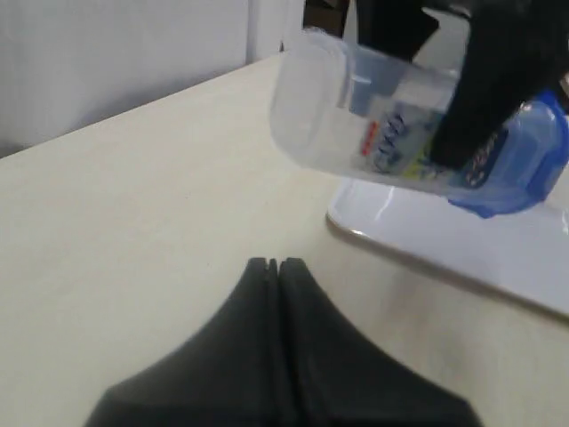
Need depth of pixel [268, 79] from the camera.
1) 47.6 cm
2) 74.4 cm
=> 2) 74.4 cm
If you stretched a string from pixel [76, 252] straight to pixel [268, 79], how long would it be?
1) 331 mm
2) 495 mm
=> 2) 495 mm
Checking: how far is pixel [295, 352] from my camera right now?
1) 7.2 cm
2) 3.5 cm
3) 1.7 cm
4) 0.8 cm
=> 1) 7.2 cm
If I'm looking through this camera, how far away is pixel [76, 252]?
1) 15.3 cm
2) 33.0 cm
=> 2) 33.0 cm
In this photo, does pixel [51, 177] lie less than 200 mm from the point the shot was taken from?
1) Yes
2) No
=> 2) No
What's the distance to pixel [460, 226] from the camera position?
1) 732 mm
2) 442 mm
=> 2) 442 mm
